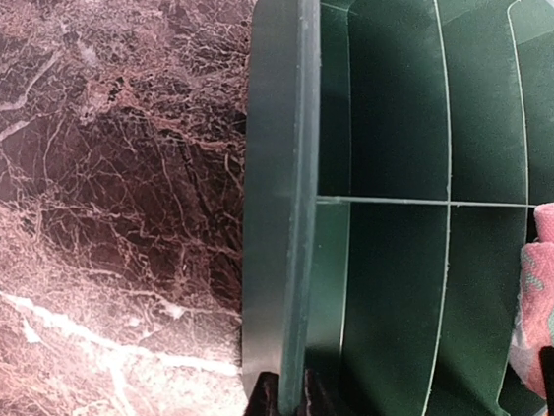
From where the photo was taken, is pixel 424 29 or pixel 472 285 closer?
pixel 424 29

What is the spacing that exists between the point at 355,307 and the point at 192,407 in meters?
0.10

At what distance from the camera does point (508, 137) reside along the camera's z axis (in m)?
0.13

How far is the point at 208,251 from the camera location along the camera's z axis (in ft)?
0.48

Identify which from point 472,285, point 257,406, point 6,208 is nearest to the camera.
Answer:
point 257,406

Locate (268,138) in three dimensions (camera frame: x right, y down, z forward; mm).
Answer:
(-3, -21, 99)

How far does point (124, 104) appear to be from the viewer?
13.2 cm

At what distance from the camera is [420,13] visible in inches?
4.79

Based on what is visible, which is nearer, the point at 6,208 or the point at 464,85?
the point at 6,208

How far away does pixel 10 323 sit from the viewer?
0.376ft

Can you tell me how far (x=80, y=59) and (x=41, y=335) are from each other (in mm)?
125

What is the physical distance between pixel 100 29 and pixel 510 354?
25.1 cm

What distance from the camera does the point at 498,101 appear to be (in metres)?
0.14

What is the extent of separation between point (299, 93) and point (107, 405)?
0.16 m

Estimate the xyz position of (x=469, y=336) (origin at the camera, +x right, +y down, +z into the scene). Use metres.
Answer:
(0.102, 0.068, 0.150)

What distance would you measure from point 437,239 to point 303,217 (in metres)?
0.07

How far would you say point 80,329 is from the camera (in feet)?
0.42

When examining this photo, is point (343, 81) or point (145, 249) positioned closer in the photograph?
point (145, 249)

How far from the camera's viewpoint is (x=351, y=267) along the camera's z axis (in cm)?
16.2

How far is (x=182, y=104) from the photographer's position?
0.14 meters

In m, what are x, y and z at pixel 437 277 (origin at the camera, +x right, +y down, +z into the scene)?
(0.057, 0.025, 0.110)

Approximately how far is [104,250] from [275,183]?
8.8 centimetres

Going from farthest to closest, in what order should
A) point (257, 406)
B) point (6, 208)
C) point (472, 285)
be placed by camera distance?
point (472, 285)
point (6, 208)
point (257, 406)
